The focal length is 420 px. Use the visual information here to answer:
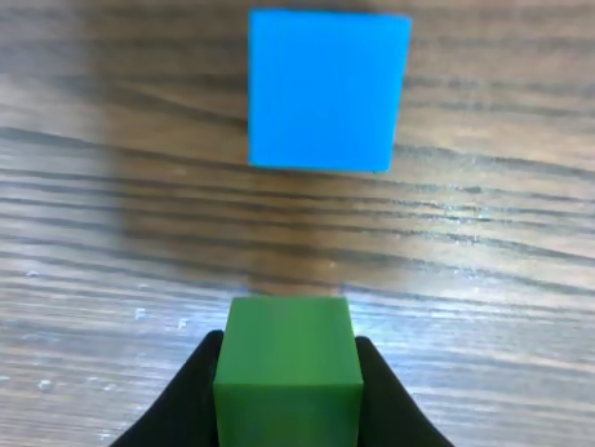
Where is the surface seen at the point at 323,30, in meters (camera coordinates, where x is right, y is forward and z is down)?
(0.004, 0.069, -0.031)

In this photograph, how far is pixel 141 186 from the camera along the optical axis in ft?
0.35

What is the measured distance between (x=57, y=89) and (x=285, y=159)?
62 mm

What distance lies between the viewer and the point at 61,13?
92mm

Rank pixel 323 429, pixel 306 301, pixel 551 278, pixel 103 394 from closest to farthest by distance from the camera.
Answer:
pixel 323 429
pixel 306 301
pixel 551 278
pixel 103 394

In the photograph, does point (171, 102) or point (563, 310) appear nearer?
point (171, 102)

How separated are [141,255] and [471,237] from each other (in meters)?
0.09

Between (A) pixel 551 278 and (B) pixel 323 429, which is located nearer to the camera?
(B) pixel 323 429

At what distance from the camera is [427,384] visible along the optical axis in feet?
0.44

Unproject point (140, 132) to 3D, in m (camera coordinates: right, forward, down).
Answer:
(-0.038, 0.102, -0.022)

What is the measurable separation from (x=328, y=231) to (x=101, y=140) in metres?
0.06

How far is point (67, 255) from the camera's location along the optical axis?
116mm

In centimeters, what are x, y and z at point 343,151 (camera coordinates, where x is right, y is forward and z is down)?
(0.8, 7.6, -1.3)

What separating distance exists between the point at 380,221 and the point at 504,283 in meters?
0.04

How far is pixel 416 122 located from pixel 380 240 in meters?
0.03

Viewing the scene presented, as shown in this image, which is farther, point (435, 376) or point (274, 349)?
point (435, 376)

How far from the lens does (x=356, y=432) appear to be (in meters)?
0.07

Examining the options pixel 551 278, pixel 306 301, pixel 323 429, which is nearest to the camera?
pixel 323 429

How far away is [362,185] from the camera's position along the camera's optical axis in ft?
0.35

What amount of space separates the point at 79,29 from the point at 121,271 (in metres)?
0.06

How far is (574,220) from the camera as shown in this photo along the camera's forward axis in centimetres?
11.0

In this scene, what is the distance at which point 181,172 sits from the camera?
10.6 centimetres

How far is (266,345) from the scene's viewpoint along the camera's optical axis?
80 millimetres
